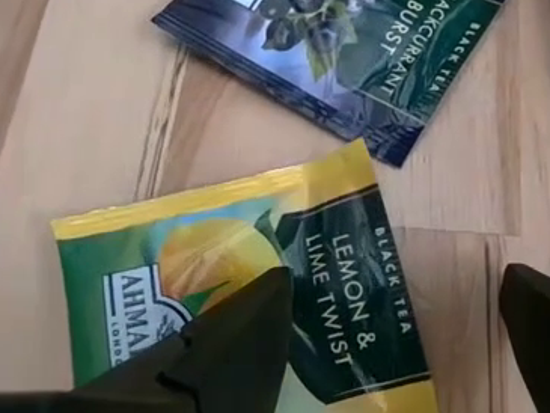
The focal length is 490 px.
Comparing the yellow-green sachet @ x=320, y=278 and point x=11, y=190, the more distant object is point x=11, y=190.
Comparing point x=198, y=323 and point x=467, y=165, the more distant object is point x=467, y=165.
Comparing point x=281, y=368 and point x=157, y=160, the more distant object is point x=157, y=160.
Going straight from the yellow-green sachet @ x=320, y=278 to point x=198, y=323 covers 4 cm.
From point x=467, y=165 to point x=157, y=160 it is 8 cm.
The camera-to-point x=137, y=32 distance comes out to 14 cm.
